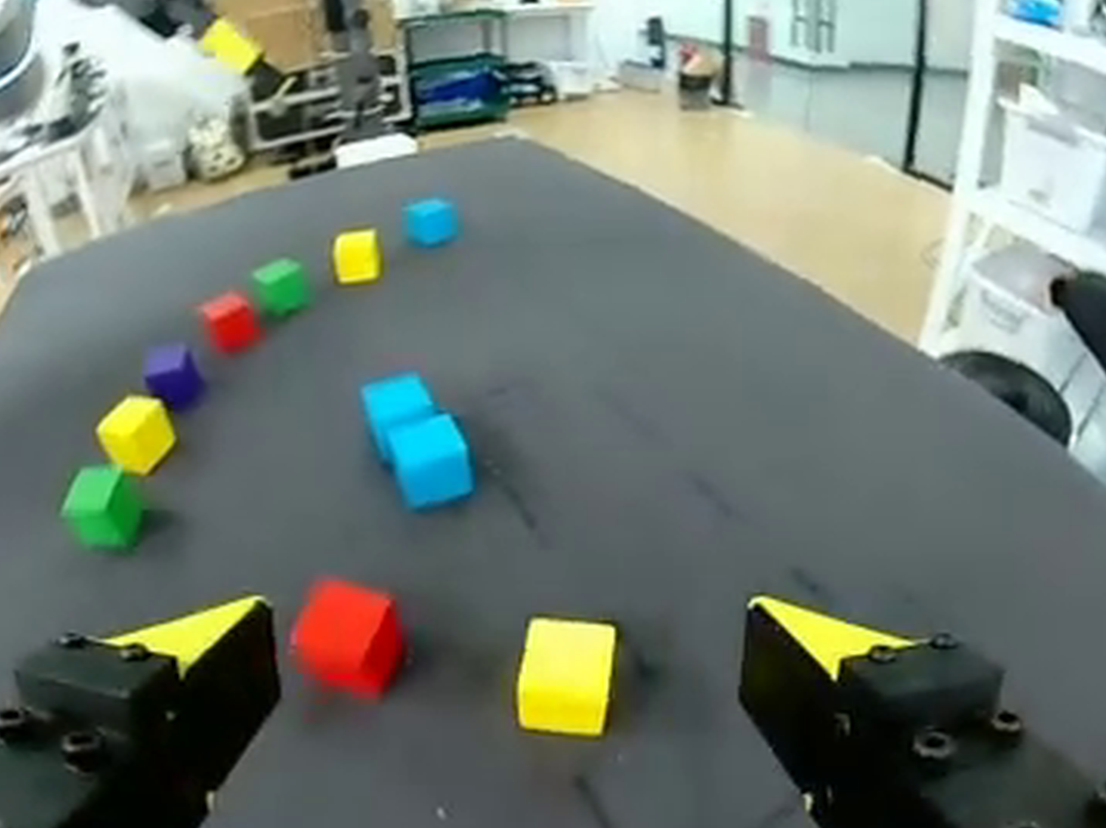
Q1. Grasp planning: width of the blue cube at (x=427, y=449)? Use m.
A1. 0.034 metres.

Q2. What distance is there between the blue cube at (x=427, y=449) and the small yellow cube at (x=359, y=248)? Use m.
A2. 0.257 metres.

Q3. the depth at the red cube at (x=344, y=634)? Use m.
A3. 0.213 metres.

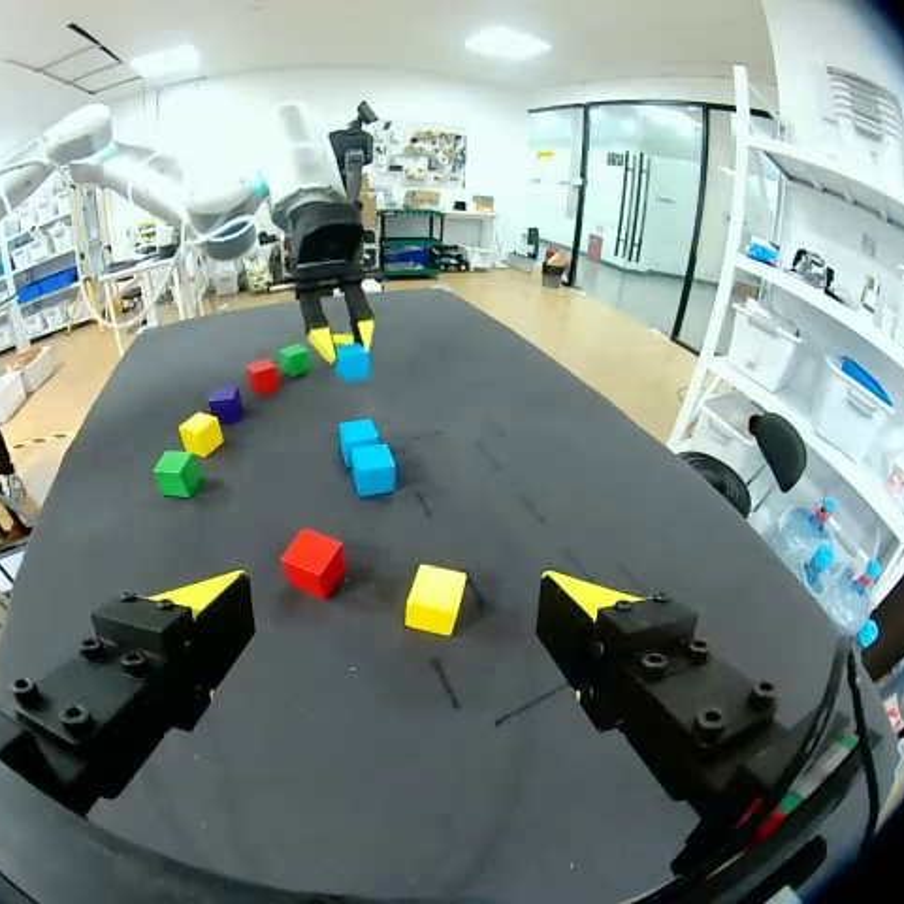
Q4. Grasp planning: width of the yellow cube at (x=437, y=594)? Use m.
A4. 0.030 metres.

Q5. What distance is there between the red cube at (x=315, y=564) and the blue cube at (x=373, y=471)? Use m.
A5. 0.100 metres.

Q6. the depth at the red cube at (x=315, y=564)? Use m.
A6. 0.232 metres.

